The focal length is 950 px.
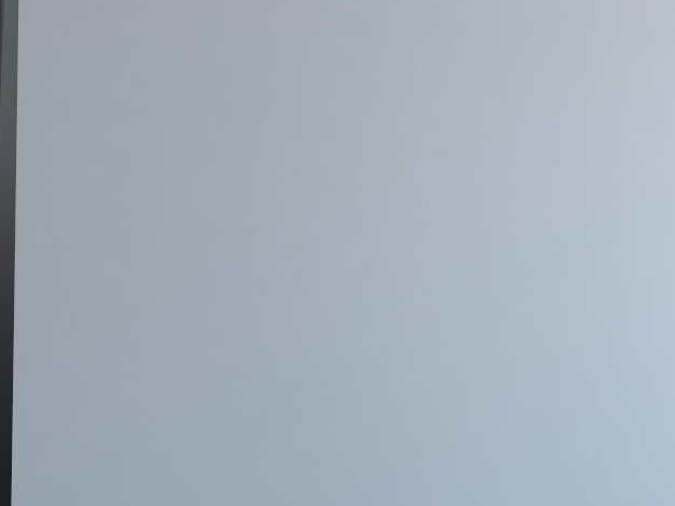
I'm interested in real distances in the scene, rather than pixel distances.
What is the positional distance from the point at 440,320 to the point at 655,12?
2.58 ft

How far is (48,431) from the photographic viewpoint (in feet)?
4.83

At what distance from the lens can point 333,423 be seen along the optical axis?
1.60 m

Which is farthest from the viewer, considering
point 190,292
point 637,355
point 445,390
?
point 637,355

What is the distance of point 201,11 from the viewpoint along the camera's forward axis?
1.58 m

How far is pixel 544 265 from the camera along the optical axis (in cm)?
174

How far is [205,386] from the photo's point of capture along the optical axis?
60.8 inches

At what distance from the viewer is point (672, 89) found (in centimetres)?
186

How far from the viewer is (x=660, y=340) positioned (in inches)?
71.6

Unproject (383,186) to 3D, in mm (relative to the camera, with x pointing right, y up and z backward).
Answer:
(80, 115, -1655)

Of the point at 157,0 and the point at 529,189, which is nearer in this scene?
the point at 157,0

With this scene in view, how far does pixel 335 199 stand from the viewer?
1.63 metres

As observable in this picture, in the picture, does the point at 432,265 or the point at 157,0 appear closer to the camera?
the point at 157,0

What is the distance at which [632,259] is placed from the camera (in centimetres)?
181

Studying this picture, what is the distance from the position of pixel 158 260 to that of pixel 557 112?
2.56ft

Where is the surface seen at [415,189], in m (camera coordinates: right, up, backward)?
(0.14, 0.11, -1.67)

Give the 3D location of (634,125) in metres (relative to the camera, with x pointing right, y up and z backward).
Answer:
(0.59, 0.26, -1.83)

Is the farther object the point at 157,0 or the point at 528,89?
the point at 528,89

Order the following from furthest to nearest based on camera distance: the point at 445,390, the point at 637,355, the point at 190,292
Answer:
1. the point at 637,355
2. the point at 445,390
3. the point at 190,292

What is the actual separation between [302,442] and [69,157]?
0.57 m

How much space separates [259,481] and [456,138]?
0.68m

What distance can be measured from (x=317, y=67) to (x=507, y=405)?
0.69 metres

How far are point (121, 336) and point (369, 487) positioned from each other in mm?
473
